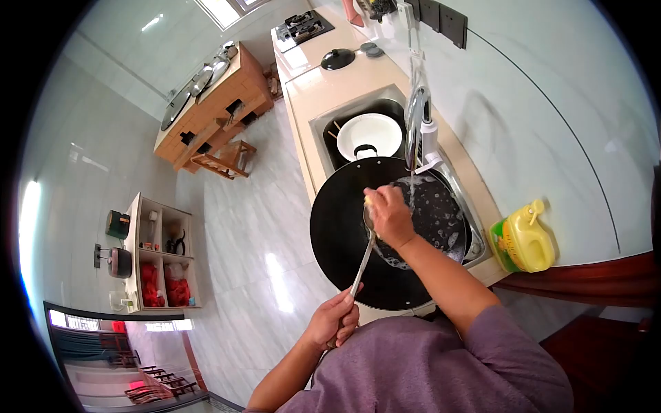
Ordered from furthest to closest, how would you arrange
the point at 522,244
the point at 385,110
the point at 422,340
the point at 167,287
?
1. the point at 167,287
2. the point at 385,110
3. the point at 522,244
4. the point at 422,340

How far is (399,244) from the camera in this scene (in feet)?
1.455

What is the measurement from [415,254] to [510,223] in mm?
232

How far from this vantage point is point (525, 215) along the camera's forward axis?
0.310 metres

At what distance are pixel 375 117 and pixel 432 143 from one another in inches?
14.24

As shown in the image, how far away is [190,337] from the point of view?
1.727m

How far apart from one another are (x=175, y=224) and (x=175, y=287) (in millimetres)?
677

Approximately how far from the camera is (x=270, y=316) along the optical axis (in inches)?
56.31

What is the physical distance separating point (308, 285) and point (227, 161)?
1.358 meters

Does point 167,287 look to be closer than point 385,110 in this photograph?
No

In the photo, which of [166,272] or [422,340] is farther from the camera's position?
[166,272]

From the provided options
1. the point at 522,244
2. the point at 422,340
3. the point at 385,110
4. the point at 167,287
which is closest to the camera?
the point at 422,340

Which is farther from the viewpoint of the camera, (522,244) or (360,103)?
(360,103)

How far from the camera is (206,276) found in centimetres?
181.7

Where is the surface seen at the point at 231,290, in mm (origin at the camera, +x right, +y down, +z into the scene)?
(-1059, 705, 1702)

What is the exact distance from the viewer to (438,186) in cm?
63.1

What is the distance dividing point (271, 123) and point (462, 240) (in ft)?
6.698

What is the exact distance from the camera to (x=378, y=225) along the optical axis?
1.534ft

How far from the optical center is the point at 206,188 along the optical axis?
202.4cm

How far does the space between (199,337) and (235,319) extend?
0.764 metres

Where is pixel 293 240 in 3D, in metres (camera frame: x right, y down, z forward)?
(-0.353, 0.176, 1.457)

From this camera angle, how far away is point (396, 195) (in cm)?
46.0

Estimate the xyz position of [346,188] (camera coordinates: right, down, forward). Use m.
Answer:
(0.006, -0.078, 0.619)
